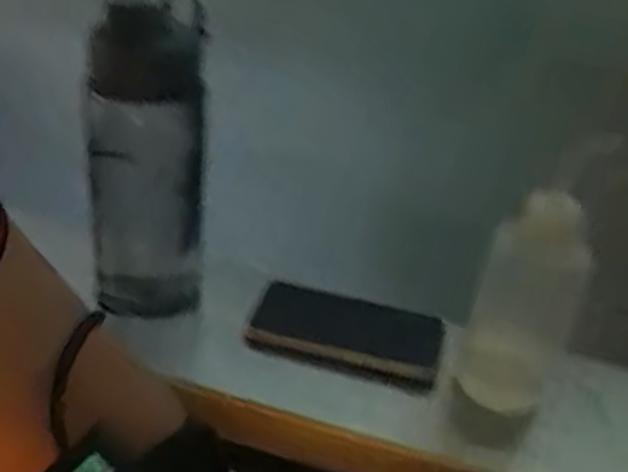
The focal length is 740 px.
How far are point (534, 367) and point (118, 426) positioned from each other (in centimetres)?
38.5

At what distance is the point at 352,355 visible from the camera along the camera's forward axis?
576 millimetres

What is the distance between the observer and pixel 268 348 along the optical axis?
0.592 metres

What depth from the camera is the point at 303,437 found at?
53.6 centimetres

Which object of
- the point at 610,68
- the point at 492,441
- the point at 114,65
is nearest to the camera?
the point at 610,68

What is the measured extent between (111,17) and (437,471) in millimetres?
379

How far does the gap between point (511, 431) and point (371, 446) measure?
0.118 m

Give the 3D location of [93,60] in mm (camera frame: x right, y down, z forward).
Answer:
(-150, -119, 506)

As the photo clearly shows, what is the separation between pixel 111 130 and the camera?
53.5cm

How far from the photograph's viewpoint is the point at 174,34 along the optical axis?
517 mm

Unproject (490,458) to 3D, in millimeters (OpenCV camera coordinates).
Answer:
(138, 173, 570)

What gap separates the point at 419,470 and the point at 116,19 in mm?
371

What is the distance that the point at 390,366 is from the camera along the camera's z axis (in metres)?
0.570

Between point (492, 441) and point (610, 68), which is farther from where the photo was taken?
point (492, 441)

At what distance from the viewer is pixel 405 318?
622 millimetres

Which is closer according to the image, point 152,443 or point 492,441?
point 152,443

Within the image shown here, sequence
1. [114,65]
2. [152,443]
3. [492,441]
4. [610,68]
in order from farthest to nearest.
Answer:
[492,441]
[114,65]
[610,68]
[152,443]

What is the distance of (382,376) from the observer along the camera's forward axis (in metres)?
0.575

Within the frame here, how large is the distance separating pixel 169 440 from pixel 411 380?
12.37 inches

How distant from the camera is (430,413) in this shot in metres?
0.574

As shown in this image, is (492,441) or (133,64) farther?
(492,441)

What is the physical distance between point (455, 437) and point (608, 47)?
321mm

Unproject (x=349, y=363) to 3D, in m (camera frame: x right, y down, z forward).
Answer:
(0.028, 0.101, 0.581)
